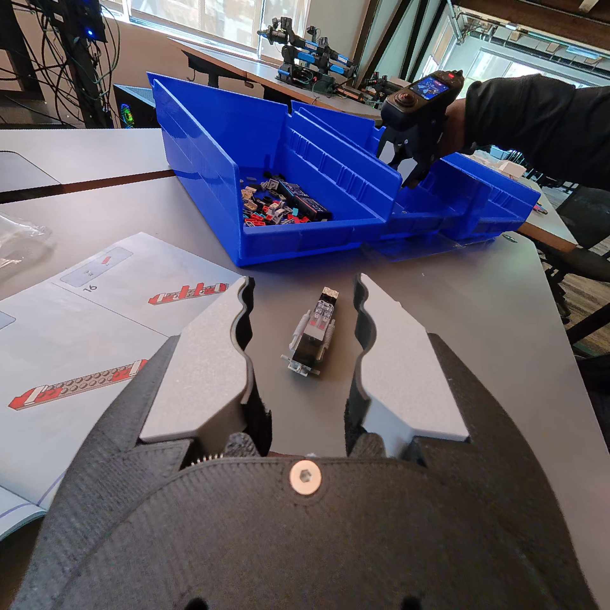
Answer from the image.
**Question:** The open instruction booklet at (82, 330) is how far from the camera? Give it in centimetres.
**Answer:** 17.6

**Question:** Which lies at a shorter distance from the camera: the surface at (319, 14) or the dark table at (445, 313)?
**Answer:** dark table at (445, 313)

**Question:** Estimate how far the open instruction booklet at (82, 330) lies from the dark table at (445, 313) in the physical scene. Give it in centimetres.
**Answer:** 35.4

